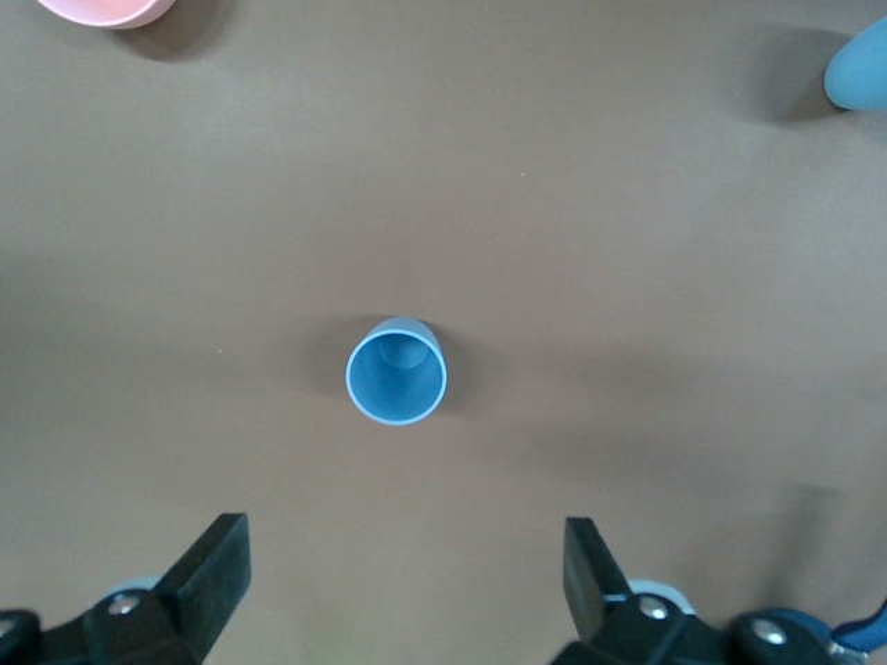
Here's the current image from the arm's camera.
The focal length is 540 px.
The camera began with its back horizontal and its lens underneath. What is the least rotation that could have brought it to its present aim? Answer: 14 degrees
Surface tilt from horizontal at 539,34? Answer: 0 degrees
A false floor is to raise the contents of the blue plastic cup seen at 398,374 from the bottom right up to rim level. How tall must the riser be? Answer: 10.1cm
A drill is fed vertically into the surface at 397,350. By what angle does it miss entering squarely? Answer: 4 degrees
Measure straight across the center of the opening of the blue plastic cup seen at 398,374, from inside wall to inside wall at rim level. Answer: 7.4cm
